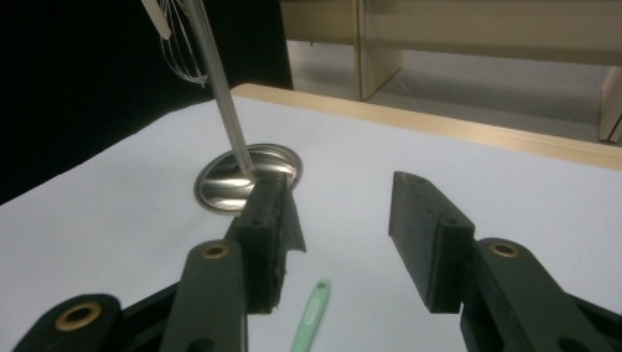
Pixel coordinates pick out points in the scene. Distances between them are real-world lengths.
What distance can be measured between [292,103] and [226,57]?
64.6cm

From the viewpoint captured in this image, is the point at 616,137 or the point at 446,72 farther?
the point at 446,72

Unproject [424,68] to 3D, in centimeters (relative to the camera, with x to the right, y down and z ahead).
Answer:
(81.4, -76.7, 226.3)

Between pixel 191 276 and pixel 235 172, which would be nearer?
pixel 191 276

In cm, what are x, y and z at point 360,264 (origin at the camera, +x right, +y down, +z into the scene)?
(4.8, 8.5, 30.4)

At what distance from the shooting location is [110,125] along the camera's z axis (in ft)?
1.946

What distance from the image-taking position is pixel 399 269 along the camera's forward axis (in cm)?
29.5

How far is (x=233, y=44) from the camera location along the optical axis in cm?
116.4

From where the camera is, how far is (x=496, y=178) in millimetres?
371

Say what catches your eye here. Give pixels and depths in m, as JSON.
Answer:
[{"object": "brush handle", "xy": [311, 314], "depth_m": 0.266}]

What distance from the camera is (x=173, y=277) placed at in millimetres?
317

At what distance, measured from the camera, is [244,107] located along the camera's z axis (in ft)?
1.949

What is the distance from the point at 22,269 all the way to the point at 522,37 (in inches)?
68.54

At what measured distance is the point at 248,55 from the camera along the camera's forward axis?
1252 millimetres

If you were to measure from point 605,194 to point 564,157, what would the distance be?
90 millimetres

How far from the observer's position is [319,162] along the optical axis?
0.439m

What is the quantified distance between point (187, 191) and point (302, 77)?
2143mm

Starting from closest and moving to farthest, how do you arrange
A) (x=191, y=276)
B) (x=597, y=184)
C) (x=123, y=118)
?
(x=191, y=276) → (x=597, y=184) → (x=123, y=118)
